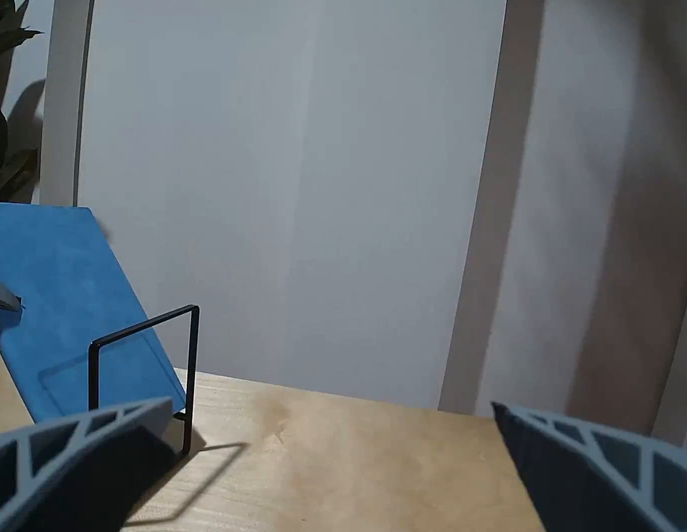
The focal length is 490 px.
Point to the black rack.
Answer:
[193, 357]

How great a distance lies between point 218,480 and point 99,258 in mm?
221

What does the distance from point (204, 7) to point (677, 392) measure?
194.9cm

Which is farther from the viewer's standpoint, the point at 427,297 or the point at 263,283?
the point at 263,283

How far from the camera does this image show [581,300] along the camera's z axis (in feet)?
5.07

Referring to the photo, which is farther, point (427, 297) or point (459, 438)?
point (427, 297)

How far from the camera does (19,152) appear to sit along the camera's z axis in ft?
4.22

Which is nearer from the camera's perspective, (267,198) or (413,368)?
(413,368)

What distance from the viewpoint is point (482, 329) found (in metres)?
1.58

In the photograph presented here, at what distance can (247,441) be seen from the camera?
45.7 cm

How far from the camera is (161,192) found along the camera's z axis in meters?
1.58

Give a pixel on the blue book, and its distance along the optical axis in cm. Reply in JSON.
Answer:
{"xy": [69, 302], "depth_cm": 36.7}

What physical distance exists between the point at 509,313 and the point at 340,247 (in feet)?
2.02

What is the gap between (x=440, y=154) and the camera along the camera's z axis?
1.32 meters

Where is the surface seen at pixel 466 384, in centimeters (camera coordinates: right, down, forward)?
(41.3, 39.6, 161.2)

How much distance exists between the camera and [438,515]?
1.273ft

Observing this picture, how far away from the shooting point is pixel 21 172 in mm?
1289

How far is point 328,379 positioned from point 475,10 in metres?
1.11

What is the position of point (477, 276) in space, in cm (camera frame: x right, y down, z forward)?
(42.9, 3.5, 155.6)
